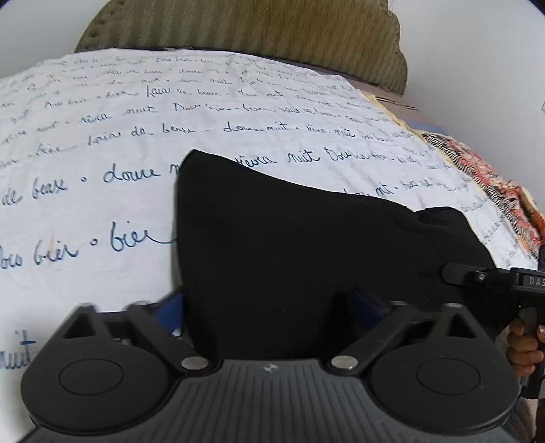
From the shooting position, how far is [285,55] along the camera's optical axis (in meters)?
1.015

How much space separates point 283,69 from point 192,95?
388 mm

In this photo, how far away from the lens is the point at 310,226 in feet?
0.590

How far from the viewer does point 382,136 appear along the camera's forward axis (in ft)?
1.445

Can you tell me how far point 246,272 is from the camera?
0.467 ft

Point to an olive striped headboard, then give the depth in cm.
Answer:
(245,30), 83.2 cm

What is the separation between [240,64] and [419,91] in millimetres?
1789

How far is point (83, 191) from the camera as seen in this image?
0.157 metres

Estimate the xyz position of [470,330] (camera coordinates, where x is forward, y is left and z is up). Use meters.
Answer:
(0.064, -0.072, -0.037)

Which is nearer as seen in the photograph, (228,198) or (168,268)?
(168,268)

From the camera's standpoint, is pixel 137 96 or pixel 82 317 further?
pixel 137 96

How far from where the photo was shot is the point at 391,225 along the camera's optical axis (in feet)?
0.673

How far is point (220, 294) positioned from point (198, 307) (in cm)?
1.4

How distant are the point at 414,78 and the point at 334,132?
191.6 cm

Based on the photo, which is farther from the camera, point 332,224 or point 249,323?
point 332,224

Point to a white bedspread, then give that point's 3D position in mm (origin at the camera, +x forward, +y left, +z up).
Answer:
[102,211], at (152, 119, 11)

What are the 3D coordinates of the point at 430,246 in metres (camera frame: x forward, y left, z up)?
(0.192, -0.141, -0.017)

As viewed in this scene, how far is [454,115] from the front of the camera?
138.2 cm

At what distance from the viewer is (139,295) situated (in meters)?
0.125
